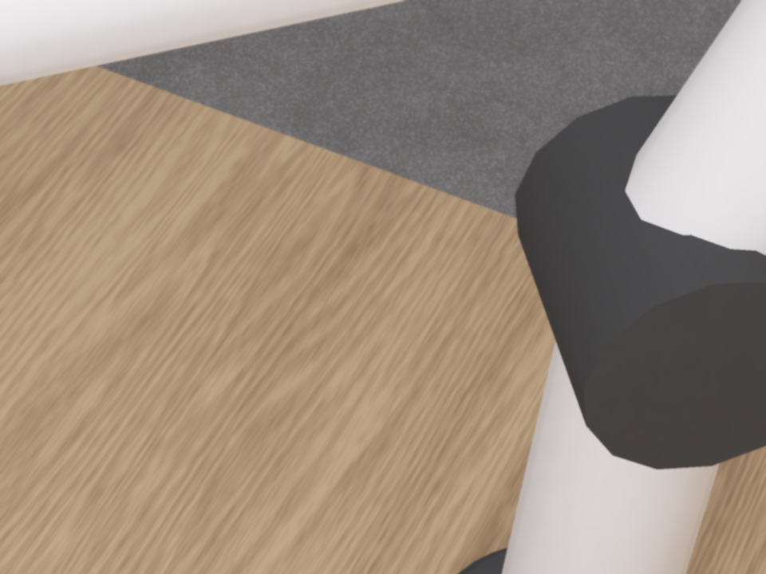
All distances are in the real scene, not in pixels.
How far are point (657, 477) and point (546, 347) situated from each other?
9.66 inches

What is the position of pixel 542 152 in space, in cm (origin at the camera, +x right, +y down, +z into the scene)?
(4.5, -3.8, 67.7)

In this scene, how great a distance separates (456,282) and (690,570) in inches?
6.33

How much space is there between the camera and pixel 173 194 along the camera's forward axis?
3.174 feet

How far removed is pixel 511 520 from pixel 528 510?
0.454 feet

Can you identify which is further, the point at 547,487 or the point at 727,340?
the point at 547,487

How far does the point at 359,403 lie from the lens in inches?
35.16

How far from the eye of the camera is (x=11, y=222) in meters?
0.944

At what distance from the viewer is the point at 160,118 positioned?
1.002 m

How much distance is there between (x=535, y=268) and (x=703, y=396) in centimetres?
6.3

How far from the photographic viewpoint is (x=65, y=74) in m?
1.015

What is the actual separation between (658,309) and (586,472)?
85mm

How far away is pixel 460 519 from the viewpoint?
85.7cm

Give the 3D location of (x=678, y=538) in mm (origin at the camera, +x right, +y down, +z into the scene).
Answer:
(87, 74, 711)

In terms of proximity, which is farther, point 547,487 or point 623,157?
point 547,487

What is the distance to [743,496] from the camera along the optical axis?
88.1 centimetres

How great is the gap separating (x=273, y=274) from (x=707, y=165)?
0.341 metres

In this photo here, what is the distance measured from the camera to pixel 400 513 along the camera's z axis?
856 mm

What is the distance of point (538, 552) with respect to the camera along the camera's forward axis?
2.367 ft

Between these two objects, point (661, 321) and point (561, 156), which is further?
point (561, 156)

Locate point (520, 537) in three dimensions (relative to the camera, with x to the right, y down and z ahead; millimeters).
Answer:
(41, 76, 731)
